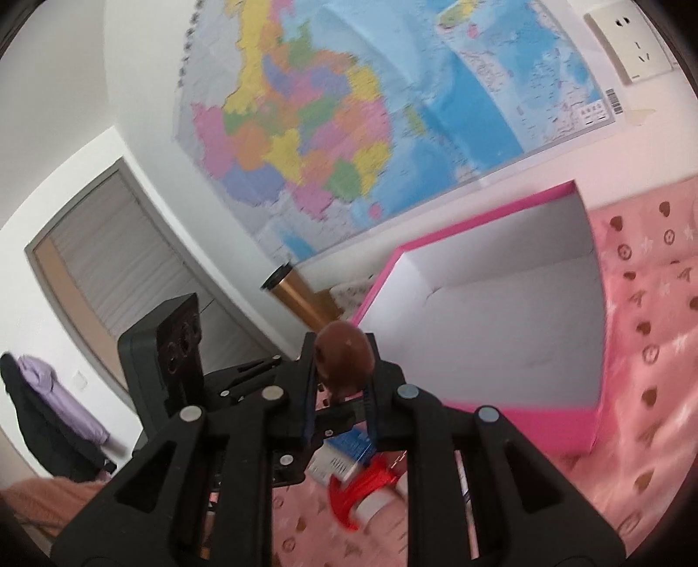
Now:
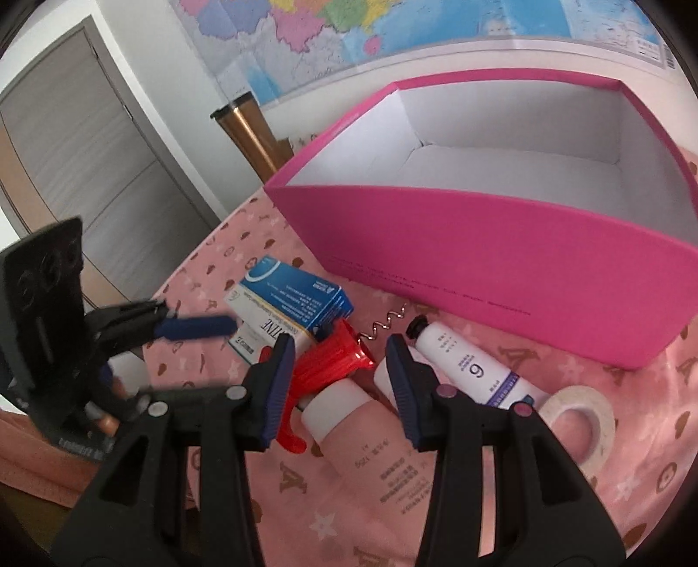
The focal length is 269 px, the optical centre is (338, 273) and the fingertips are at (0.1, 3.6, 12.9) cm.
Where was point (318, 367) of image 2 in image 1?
[365, 482]
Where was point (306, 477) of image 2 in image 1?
[361, 547]
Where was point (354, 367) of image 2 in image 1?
[386, 481]
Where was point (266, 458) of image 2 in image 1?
[335, 537]
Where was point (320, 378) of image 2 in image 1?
[366, 489]
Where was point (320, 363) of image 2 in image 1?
[366, 480]
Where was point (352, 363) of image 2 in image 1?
[385, 478]
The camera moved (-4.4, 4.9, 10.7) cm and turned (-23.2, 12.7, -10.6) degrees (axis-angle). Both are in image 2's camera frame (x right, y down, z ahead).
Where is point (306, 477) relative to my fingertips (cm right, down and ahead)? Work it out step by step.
Match in image 1: (361, 547)
Lens distortion: too large to triangulate
Depth ≈ 13.5 cm
Right of the camera ≈ -2.1 cm
Down from the camera ≈ 13.1 cm
Offset = (right, down, depth) - fingertips = (-2.1, 13.1, 13.5) - (0.1, 3.6, 12.9) = (-2.2, 9.5, 0.6) cm
Is that point where the fingertips would close? no
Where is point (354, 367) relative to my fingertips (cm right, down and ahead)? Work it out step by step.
Match in image 1: (386, 481)
Lens distortion: too large to triangulate
Depth ≈ 14.7 cm
Right of the camera ≈ 0.9 cm
Down from the camera ≈ 5.4 cm
Offset = (right, down, depth) - fingertips = (0.9, 5.4, 14.7) - (0.1, 3.6, 12.9) = (0.8, 1.8, 1.8) cm
Is that point where the fingertips would close? no
